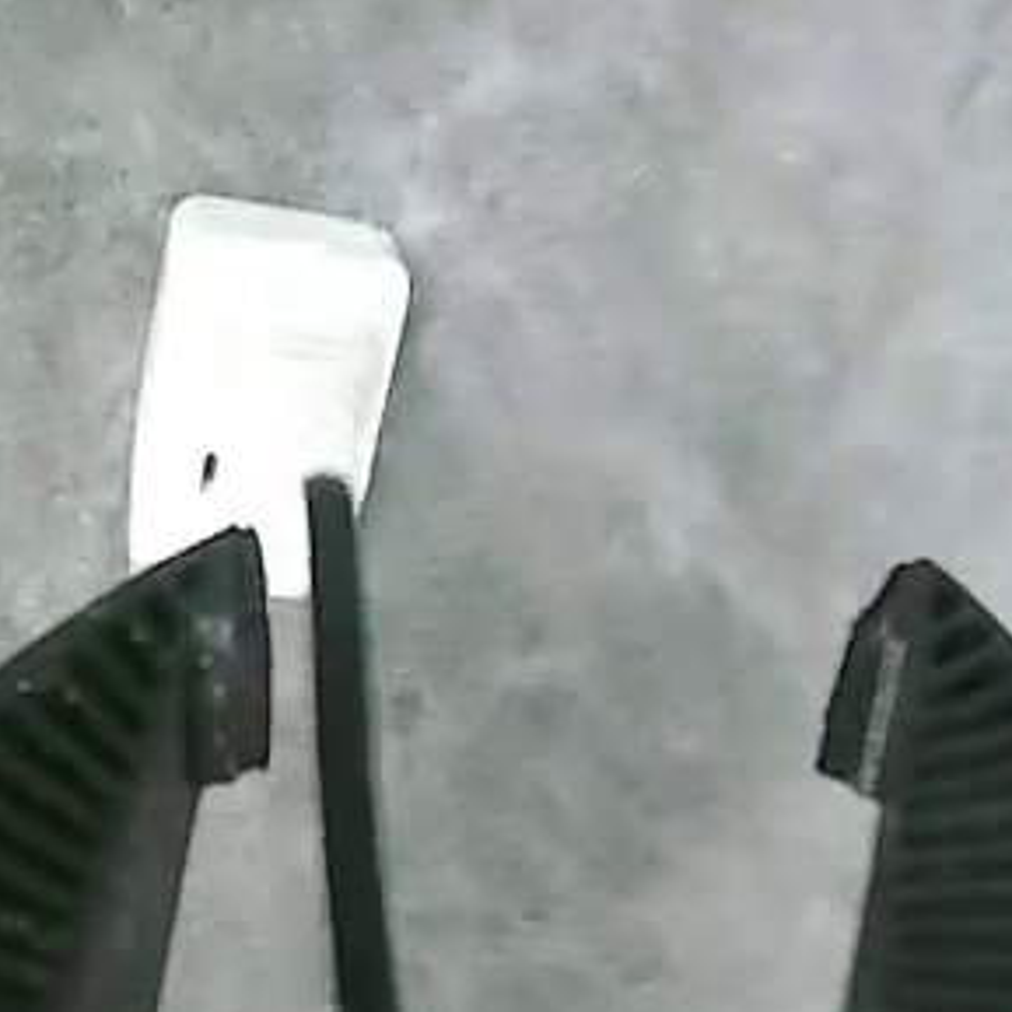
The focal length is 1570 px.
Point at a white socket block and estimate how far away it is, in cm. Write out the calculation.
Location: (278, 330)
Opposite edges: (144, 376), (378, 420)
Size in pixels = √((378 − 144)² + (420 − 376)²) = 238 px
Real size ≈ 3.2 cm
Distance from the camera = focal length × real size / size in pixels = 1570 × 3.2 / 238 = 21.1 cm
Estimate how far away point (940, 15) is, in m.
0.216
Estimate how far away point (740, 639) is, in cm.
24.8
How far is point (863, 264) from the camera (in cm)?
22.8
